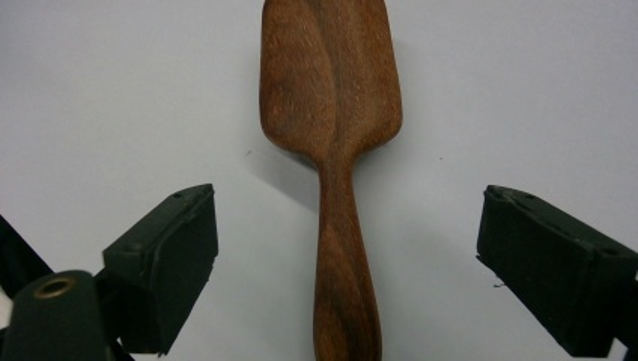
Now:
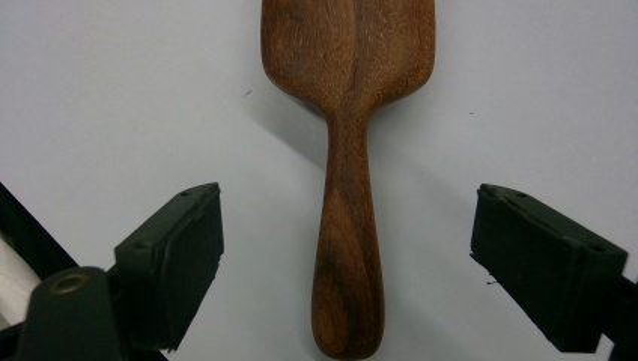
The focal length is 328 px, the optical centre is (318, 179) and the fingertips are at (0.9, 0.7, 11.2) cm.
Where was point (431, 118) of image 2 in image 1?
[406, 164]
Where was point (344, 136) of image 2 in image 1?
[333, 179]
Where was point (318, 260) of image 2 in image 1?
[316, 289]
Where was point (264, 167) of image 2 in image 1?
[263, 214]
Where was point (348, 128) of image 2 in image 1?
[335, 172]
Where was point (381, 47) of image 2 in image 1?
[357, 107]
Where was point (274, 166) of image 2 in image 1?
[273, 213]
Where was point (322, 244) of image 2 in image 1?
[320, 273]
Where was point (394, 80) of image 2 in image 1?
[371, 132]
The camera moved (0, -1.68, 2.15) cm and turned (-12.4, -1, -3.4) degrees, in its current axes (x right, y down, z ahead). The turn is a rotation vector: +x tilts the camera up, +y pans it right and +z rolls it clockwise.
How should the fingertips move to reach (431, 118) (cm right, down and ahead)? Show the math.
Same point in image 1: (406, 164)
Lens distortion: small
Without the rotation = (406, 164) rotated by (12.4, 1, 3.4) degrees = (418, 97)
Disparity in y = 97 - 118 = -21 px
Pixels from centre = 97 - 179 = -82 px
Depth = (focal length * move down - pixels from centre * move ahead) / disparity = (328 * (-1.68) - (-82) * 2.15) / (-21) = (-551.04 - (-176.3)) / (-21) = -374.74 / (-21) = 17.8 cm
Right of the camera = (x - centre x) * depth / focal length = (431 - 318) * 17.8 / 328 = 6.1 cm
Down from the camera = (y - centre y) * depth / focal length = (118 - 179) * 17.8 / 328 = -3.3 cm
From the fingertips = (right, down, depth) - fingertips = (6.1, -3.3, 17.8) - (0.9, 0.7, 11.2) = (5.2, -4.0, 6.6) cm
Between the fingers? no
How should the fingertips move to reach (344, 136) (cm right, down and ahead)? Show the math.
Same point in image 1: (333, 179)
Lens distortion: small
Without the rotation = (333, 179) rotated by (12.4, 1, 3.4) degrees = (341, 108)
Disparity in y = 108 - 136 = -28 px
Pixels from centre = 108 - 179 = -71 px
Depth = (focal length * move down - pixels from centre * move ahead) / disparity = (328 * (-1.68) - (-71) * 2.15) / (-28) = (-551.04 - (-152.65)) / (-28) = -398.39 / (-28) = 14.2 cm
Right of the camera = (x - centre x) * depth / focal length = (344 - 318) * 14.2 / 328 = 1.1 cm
Down from the camera = (y - centre y) * depth / focal length = (136 - 179) * 14.2 / 328 = -1.9 cm
From the fingertips = (right, down, depth) - fingertips = (1.1, -1.9, 14.2) - (0.9, 0.7, 11.2) = (0.2, -2.6, 3.0) cm
Between the fingers? no
